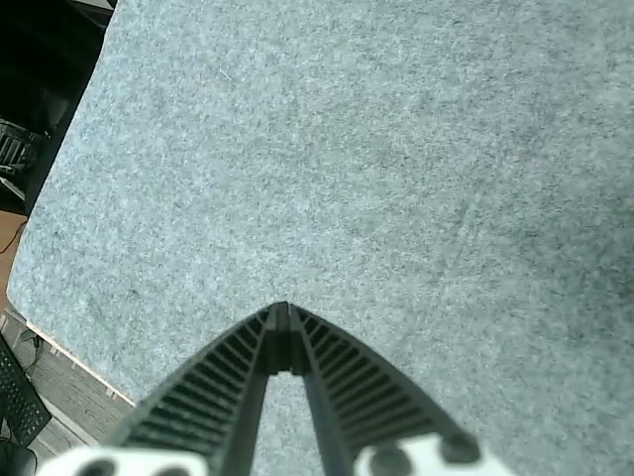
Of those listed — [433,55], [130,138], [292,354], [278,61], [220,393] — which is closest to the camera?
[220,393]

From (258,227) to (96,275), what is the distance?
0.520ft

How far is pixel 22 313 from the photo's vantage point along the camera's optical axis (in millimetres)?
419

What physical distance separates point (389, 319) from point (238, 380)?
8.71 inches

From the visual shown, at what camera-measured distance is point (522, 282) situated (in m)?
0.286

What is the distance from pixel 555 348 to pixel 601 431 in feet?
0.170

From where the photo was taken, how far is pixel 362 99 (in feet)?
1.113

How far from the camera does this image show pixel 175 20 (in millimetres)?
411

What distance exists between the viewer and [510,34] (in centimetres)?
31.0

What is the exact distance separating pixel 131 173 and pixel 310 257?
18.9 centimetres

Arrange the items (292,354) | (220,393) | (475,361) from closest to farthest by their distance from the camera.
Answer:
(220,393)
(292,354)
(475,361)

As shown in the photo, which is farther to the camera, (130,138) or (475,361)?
(130,138)

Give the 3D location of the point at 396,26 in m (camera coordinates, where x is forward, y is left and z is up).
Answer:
(0.339, -0.062, 0.160)

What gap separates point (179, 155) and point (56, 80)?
108.1 centimetres

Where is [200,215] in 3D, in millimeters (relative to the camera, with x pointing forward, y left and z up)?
(372, 95, 19)

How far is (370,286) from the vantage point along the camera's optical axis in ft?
1.040

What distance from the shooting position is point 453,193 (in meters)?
0.307

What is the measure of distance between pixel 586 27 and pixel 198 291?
0.335 meters

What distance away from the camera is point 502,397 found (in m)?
0.279

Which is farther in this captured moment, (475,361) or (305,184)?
(305,184)

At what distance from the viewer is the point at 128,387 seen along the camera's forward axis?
1.208ft

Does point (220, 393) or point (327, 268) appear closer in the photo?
point (220, 393)

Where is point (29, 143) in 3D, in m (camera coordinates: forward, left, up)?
(1.313, 0.837, 0.279)
